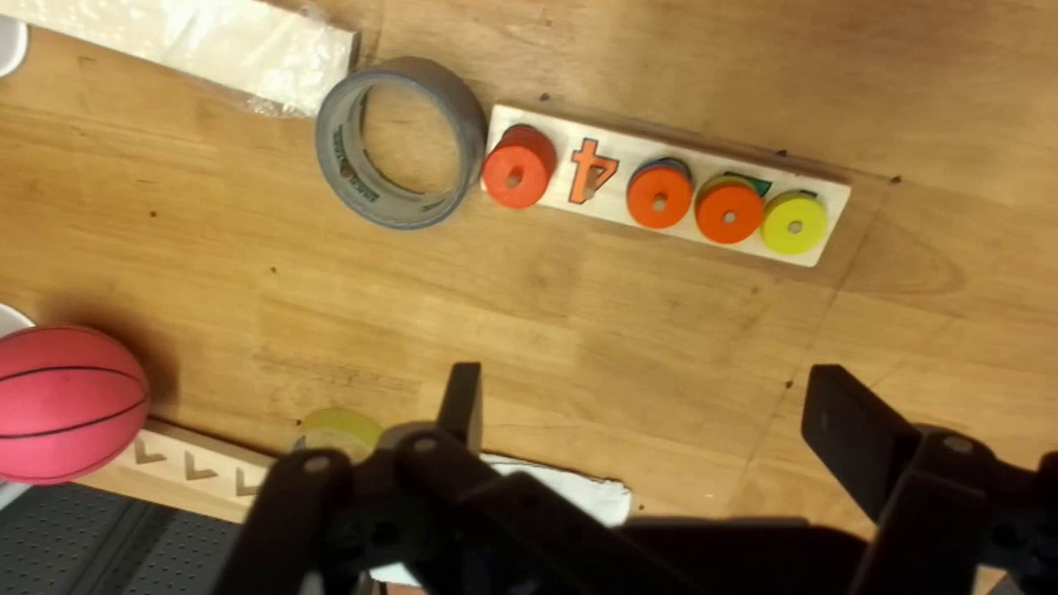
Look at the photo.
Does the tape roll located at 398,207 surpass 2.5 inches in width? (Y/N)
Y
Give the depth of the tape roll located at 398,207 relative to the camera. [inches]
about 14.5 inches
Kindly provide the distance between the tape roll located at 398,207 and the red ball located at 75,403. [inches]
about 10.4 inches
Distance of the red ball from the lens? [inches]
about 16.2 inches
